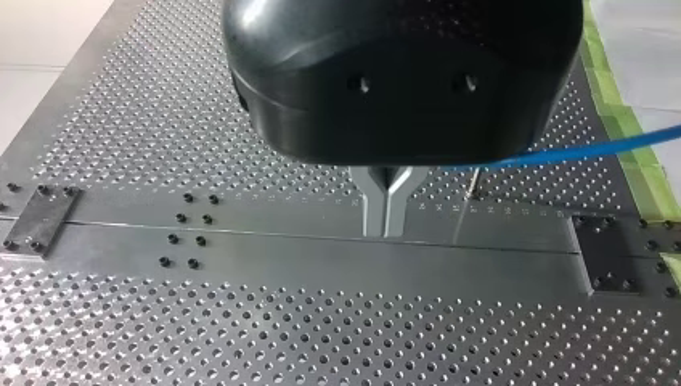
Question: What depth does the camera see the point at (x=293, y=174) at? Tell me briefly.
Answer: From the lens, the point at (x=293, y=174) is about 60.8 cm away.

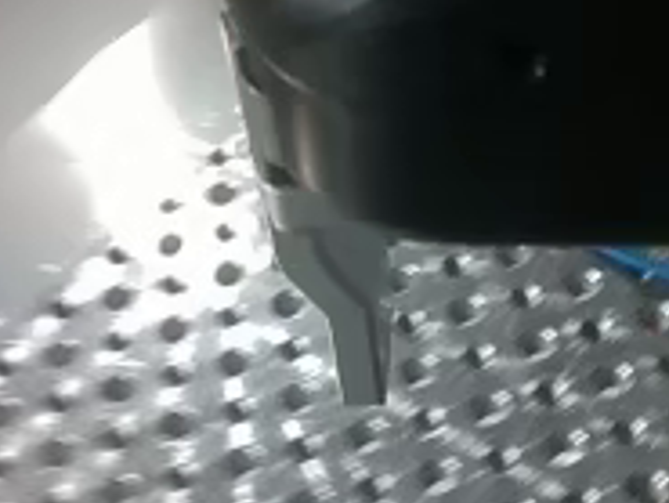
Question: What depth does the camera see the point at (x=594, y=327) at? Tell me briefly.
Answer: From the lens, the point at (x=594, y=327) is about 24.7 cm away.

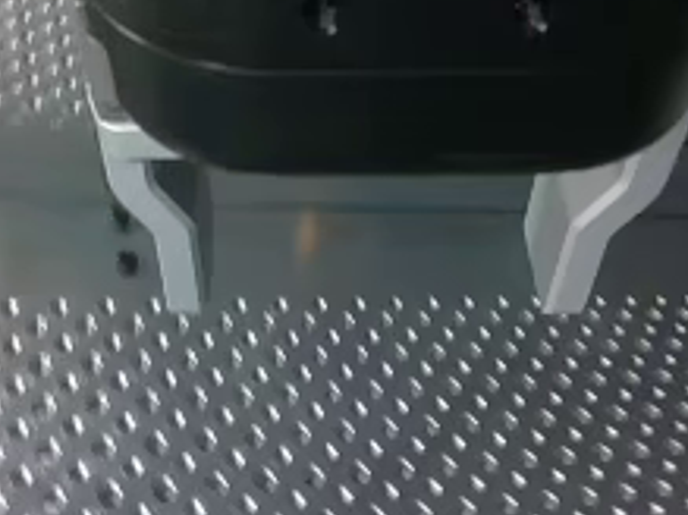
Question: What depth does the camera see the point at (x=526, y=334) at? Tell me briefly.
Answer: From the lens, the point at (x=526, y=334) is about 47.7 cm away.

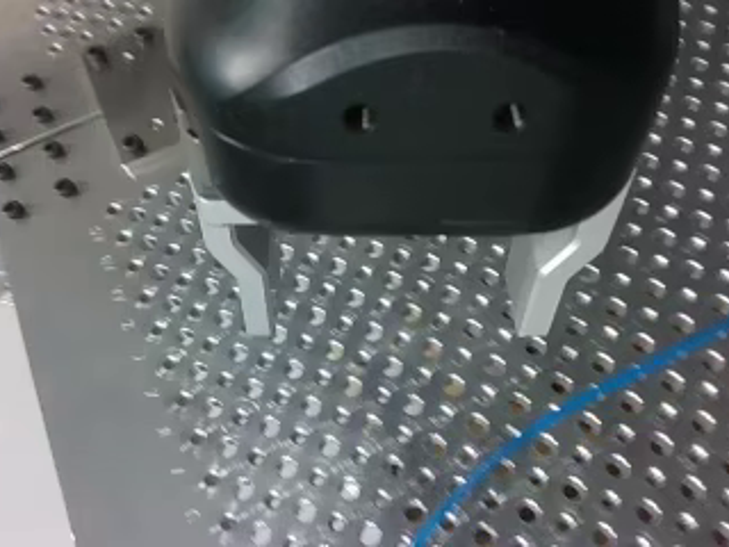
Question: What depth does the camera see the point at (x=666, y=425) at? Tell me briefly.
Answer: From the lens, the point at (x=666, y=425) is about 28.6 cm away.

